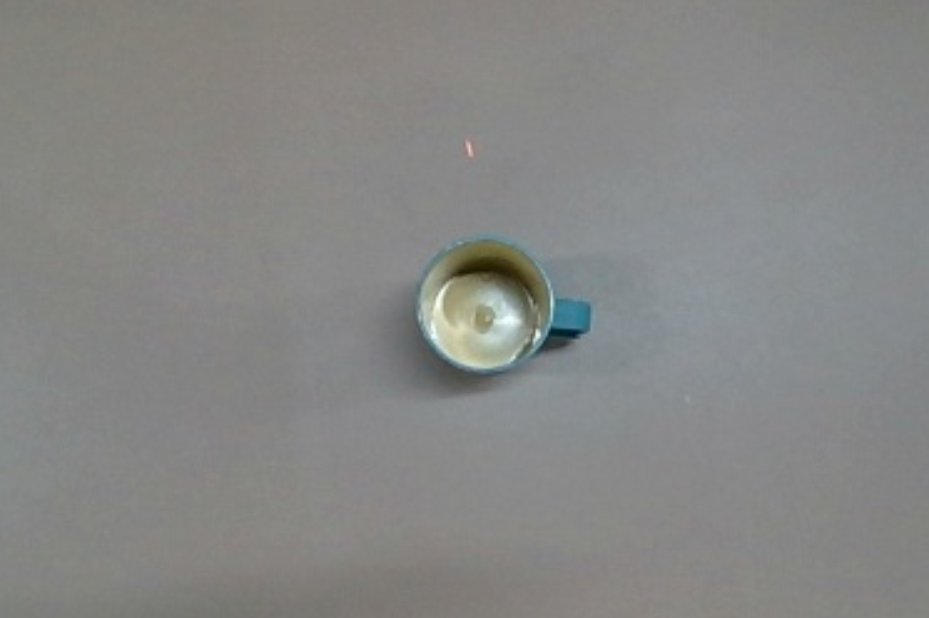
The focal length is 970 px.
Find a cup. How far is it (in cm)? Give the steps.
Location: (489, 312)
Opposite edges: (432, 259), (537, 351)
Size in pixels = √((537 - 432)² + (351 - 259)²) = 140 px
Real size ≈ 9.2 cm
Depth = focal length × real size / size in pixels = 970 × 9.2 / 140 = 63.7 cm
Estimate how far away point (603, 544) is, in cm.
67.3
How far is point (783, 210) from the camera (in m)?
0.680
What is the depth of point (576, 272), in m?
0.679
